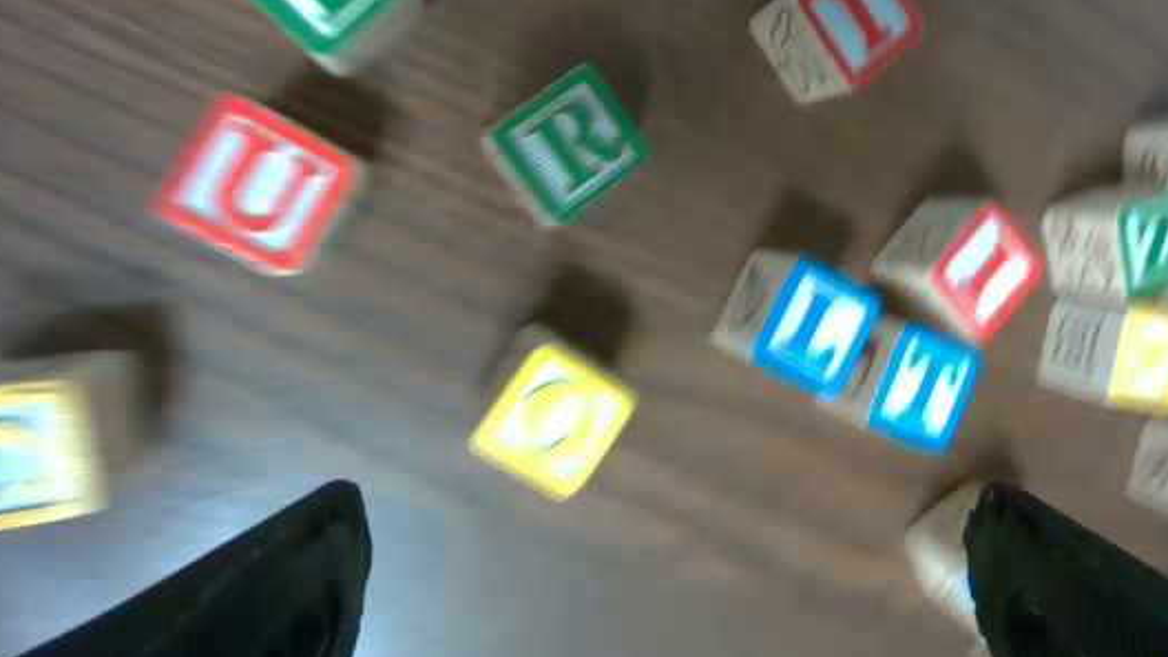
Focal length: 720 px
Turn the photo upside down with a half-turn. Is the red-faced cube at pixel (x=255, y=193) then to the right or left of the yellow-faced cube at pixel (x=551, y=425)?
right
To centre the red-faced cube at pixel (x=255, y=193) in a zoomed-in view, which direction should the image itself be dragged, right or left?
right
